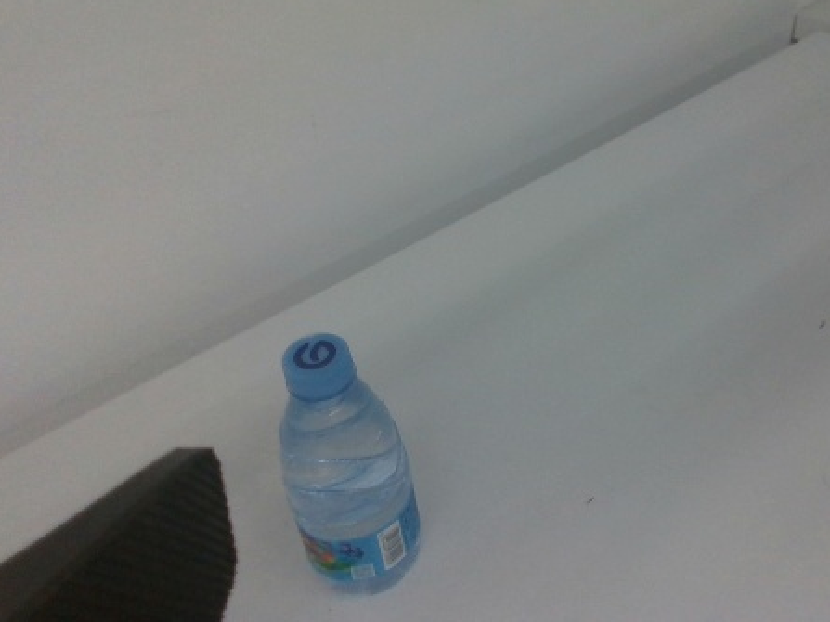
In the camera's frame, what displacement brings the blue cap seen at (x=318, y=359) to where the bottle seen at (x=346, y=465) is? Give left/right, up/down and forward/back. Roughly is fine.
1 centimeter right, then 5 centimeters down, then 2 centimeters forward
Is the blue cap seen at (x=318, y=359) slimmer than 2 centimeters? Reply YES or NO.
NO
